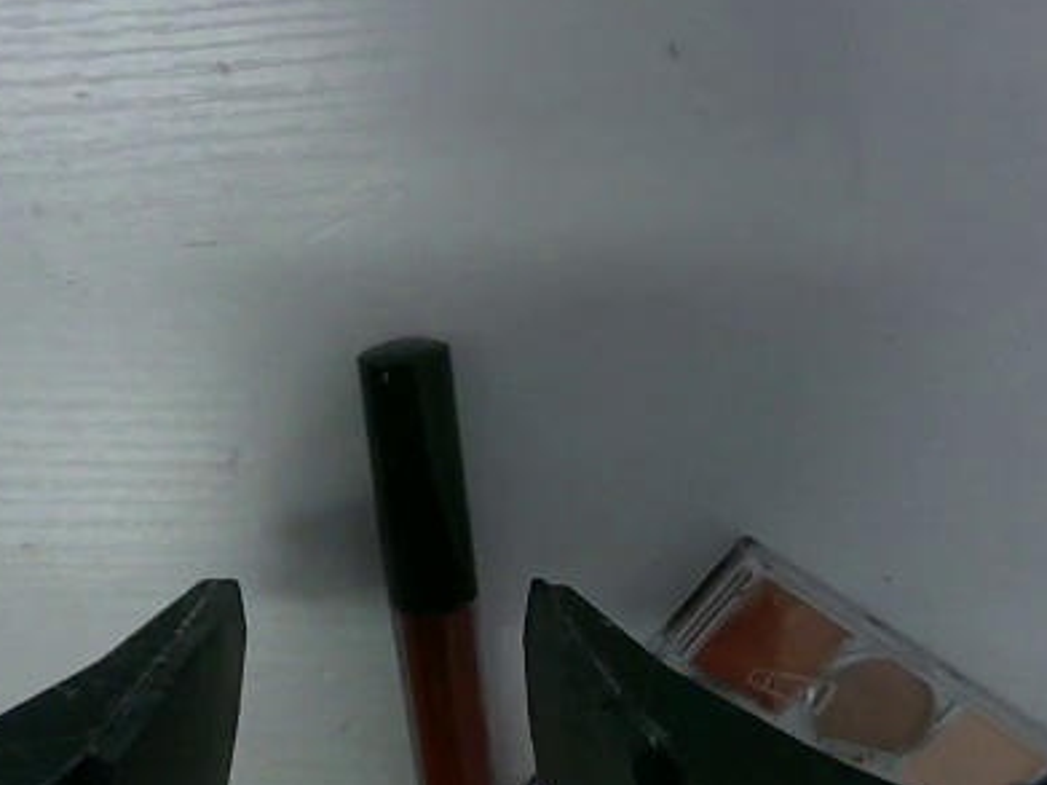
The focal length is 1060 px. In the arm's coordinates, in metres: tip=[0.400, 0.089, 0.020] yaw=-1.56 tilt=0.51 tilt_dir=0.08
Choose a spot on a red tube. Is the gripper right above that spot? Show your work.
Red tube: at (435, 620)
Spot straight below the gripper: (382, 572)
Gap right in the image ~ 0.008 m
Gap up in the image ~ -0.009 m
Image right, in the arm's axes = (cos(yaw), sin(yaw)) = (cos(-1.56), sin(-1.56)) = (0.011, -1.000)
Image up, in the arm's axes = (-sin(yaw), cos(yaw)) = (1.000, 0.011)
Move = gap right * image right + gap up * image up = 0.008 * (0.011, -1.000) + (-0.009) * (1.000, 0.011) = (-0.009, -0.008) m
New position = tip + move = (0.400, 0.089) + (-0.009, -0.008) = (0.391, 0.081) m
Distance to move = sqrt((-0.009)**2 + (-0.008)**2) = 0.012 m
Lined up (within 0.02 m)? 0.012 < 0.02, so yes
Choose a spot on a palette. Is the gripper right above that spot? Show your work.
Palette: at (858, 700)
Spot straight below the gripper: (382, 572)
Gap right in the image ~ 0.074 m
Gap up in the image ~ -0.024 m
Image right, in the arm's axes = (cos(yaw), sin(yaw)) = (cos(-1.56), sin(-1.56)) = (0.011, -1.000)
Image up, in the arm's axes = (-sin(yaw), cos(yaw)) = (1.000, 0.011)
Move = gap right * image right + gap up * image up = 0.074 * (0.011, -1.000) + (-0.024) * (1.000, 0.011) = (-0.023, -0.074) m
New position = tip + move = (0.400, 0.089) + (-0.023, -0.074) = (0.377, 0.015) m
Distance to move = sqrt((-0.023)**2 + (-0.074)**2) = 0.077 m
Lined up (within 0.02 m)? 0.077 >= 0.02, so no
